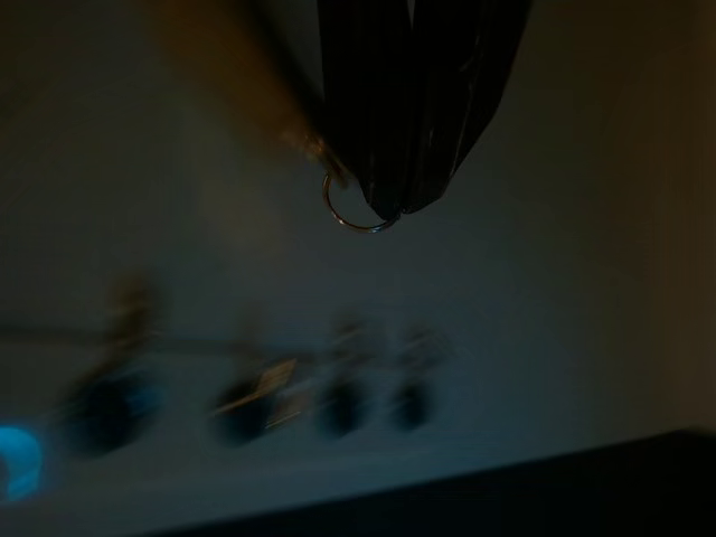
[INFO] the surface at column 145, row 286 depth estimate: 12.1 centimeters
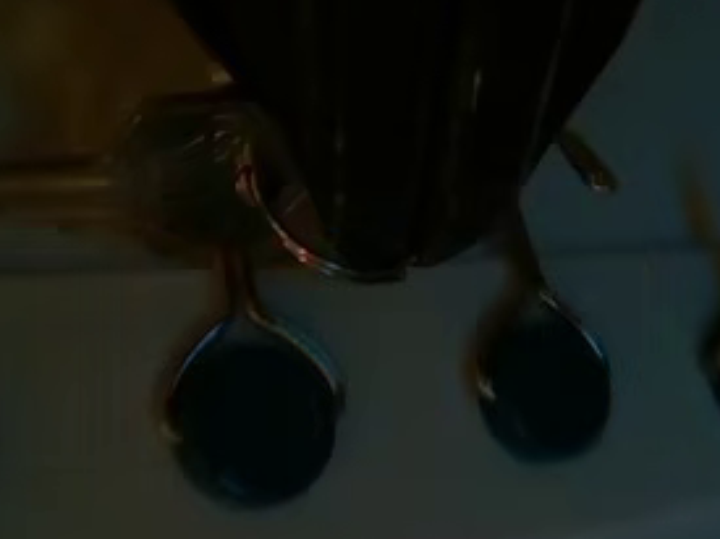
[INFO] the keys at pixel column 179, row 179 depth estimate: 11.0 centimeters
